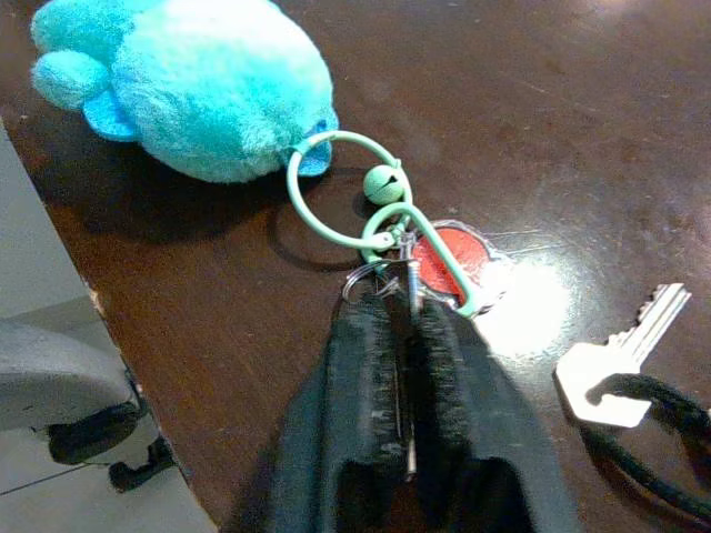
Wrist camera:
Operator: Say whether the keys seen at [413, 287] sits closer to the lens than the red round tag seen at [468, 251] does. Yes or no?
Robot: yes
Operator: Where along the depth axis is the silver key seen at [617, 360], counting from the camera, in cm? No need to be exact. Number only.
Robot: 13
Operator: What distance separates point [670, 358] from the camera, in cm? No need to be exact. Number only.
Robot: 13
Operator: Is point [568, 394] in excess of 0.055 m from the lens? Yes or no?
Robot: yes
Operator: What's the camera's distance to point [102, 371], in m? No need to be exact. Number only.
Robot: 0.47
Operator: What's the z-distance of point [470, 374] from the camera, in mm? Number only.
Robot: 75
